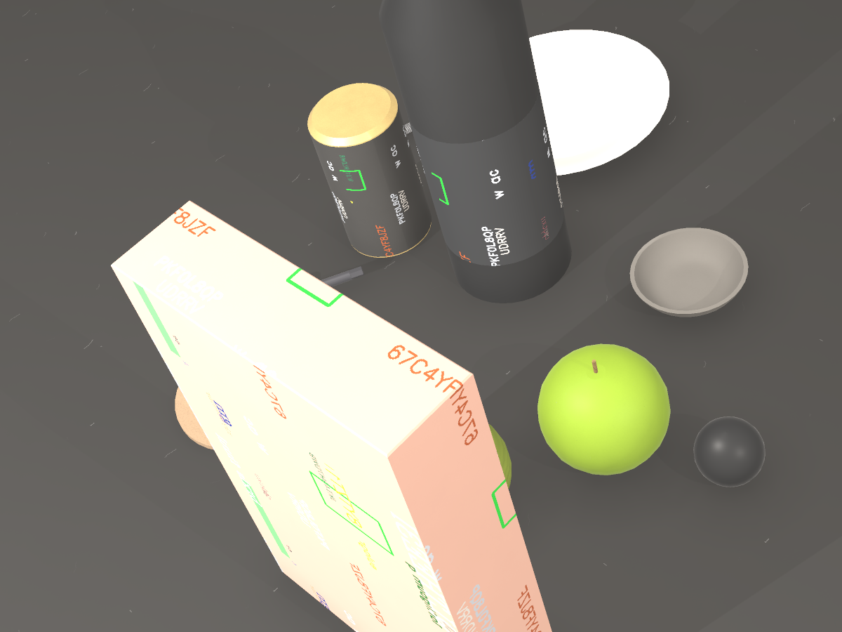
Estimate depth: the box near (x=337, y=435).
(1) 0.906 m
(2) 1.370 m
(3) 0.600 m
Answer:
3
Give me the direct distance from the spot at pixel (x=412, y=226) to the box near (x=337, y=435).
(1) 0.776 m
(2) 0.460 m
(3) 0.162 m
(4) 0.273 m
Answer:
2
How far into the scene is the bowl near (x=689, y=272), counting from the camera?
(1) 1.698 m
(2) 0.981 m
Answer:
2
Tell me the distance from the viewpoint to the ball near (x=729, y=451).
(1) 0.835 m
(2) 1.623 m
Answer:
1
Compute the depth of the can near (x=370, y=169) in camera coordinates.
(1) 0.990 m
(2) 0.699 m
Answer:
1
